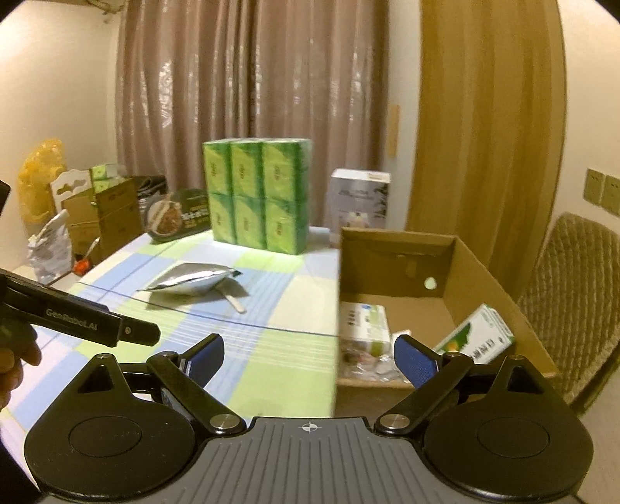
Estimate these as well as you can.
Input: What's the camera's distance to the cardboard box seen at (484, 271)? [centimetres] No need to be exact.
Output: 36
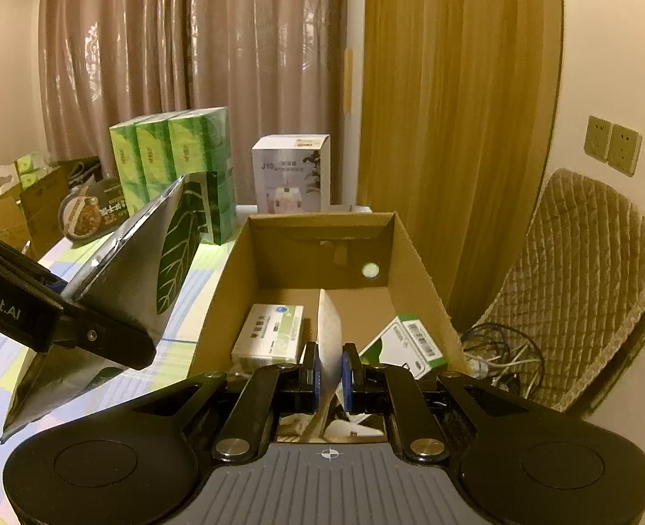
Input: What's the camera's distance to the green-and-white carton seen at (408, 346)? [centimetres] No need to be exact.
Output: 27
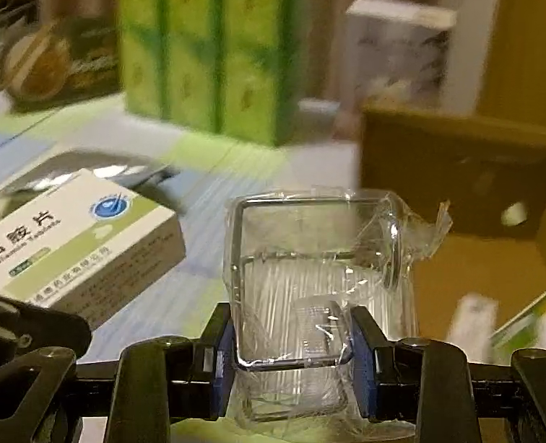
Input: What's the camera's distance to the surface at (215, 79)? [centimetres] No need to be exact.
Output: 67
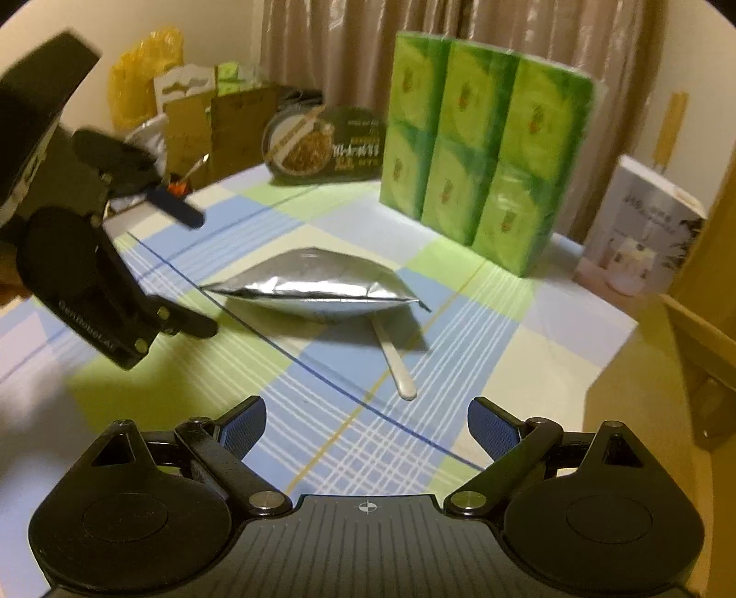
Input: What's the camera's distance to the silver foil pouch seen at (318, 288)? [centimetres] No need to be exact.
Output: 27
